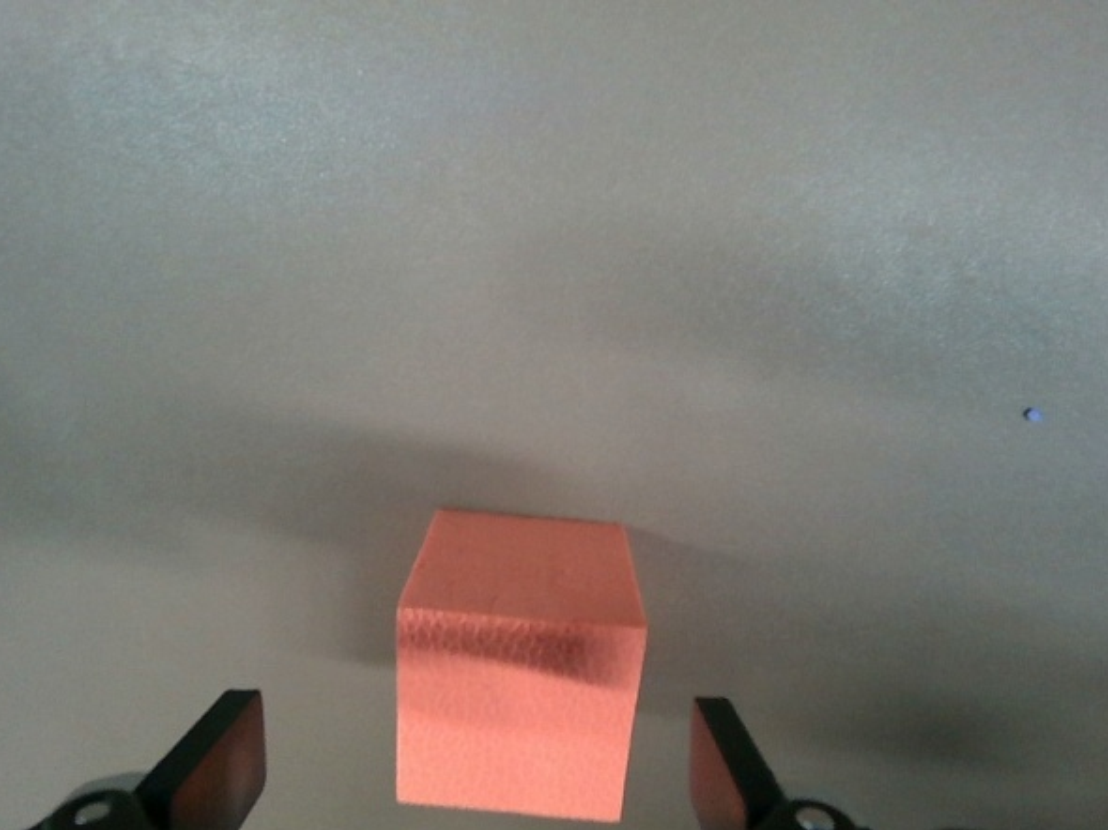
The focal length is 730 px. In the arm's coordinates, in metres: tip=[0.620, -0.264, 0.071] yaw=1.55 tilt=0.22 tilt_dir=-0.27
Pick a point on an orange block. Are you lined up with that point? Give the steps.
Orange block: at (519, 686)
Where the gripper would land: (485, 692)
Error right in the image ≈ 0.008 m
Error up in the image ≈ 0.001 m
Image right, in the arm's axes = (cos(yaw), sin(yaw)) = (cos(1.55), sin(1.55)) = (0.021, 1.000)
Image up, in the arm's axes = (-sin(yaw), cos(yaw)) = (-1.000, 0.021)
Move = error right * image right + error up * image up = 0.008 * (0.021, 1.000) + 0.001 * (-1.000, 0.021) = (-0.001, 0.008) m
New position = tip + move = (0.620, -0.264) + (-0.001, 0.008) = (0.619, -0.256) m
Length of the move = sqrt((-0.001)^2 + 0.008^2) = 0.008 m
Lined up (within 0.02 m)? 0.008 < 0.02, so yes
